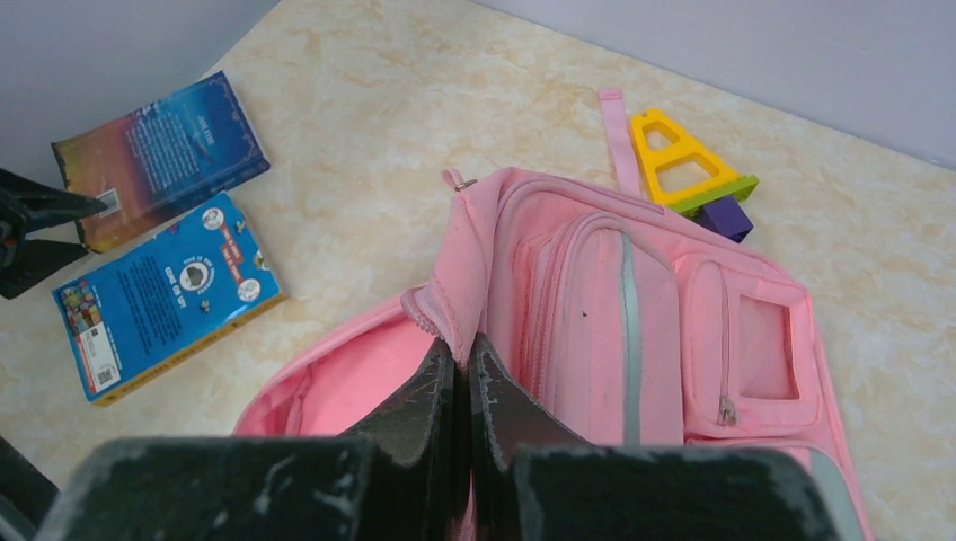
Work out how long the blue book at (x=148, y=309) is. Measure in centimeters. About 19.7 centimetres
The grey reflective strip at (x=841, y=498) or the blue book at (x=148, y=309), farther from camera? The blue book
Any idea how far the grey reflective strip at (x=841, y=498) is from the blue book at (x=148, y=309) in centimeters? About 61.7 centimetres
